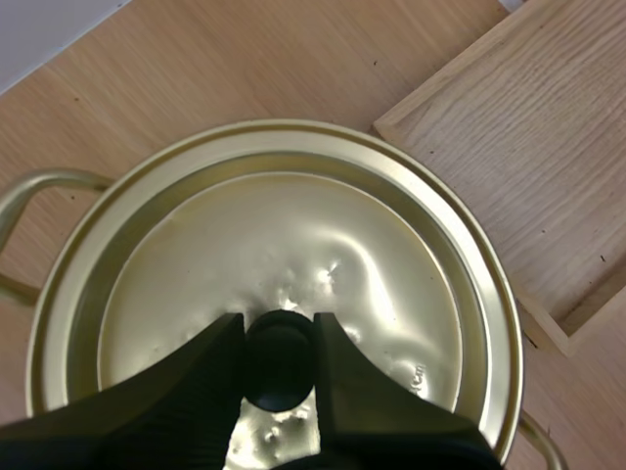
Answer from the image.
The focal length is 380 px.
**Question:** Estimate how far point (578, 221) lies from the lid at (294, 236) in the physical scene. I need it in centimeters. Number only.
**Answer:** 17.7

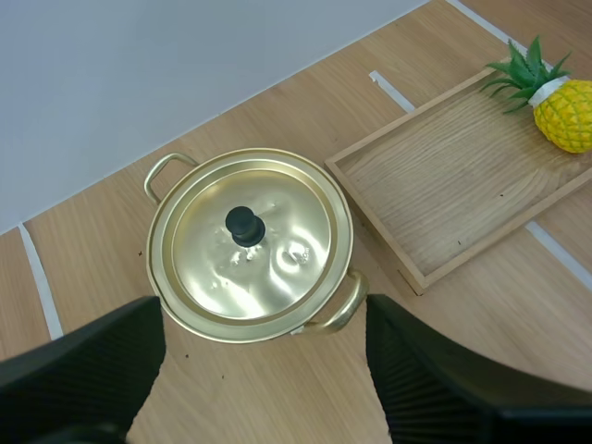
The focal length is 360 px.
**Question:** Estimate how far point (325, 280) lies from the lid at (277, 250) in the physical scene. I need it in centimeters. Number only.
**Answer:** 4.4

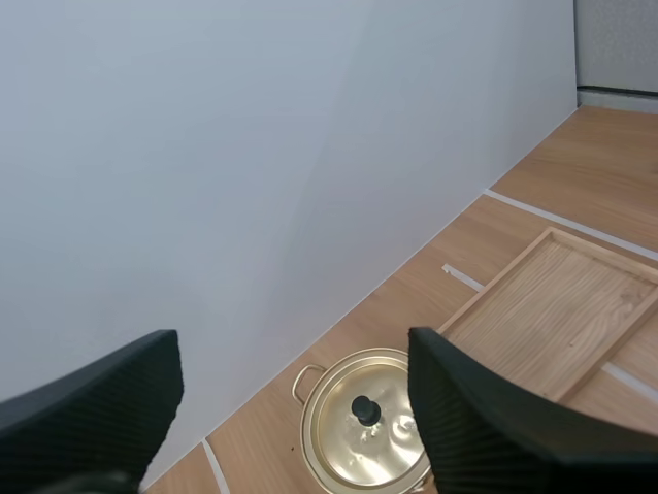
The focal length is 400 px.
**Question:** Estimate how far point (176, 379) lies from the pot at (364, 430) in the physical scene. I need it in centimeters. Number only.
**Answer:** 36.2

